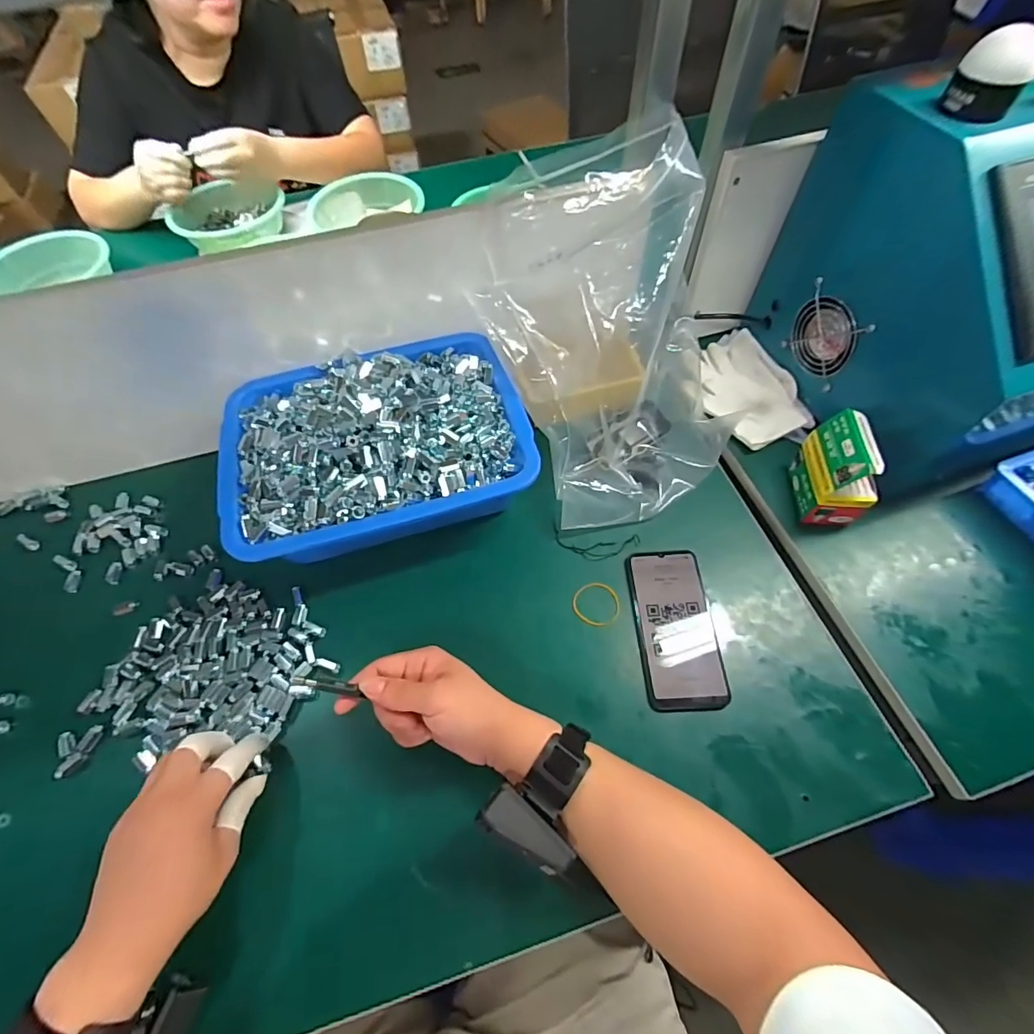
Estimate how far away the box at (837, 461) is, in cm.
49.4
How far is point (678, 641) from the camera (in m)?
0.454
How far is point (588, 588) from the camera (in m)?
0.480
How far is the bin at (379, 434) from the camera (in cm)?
51.2
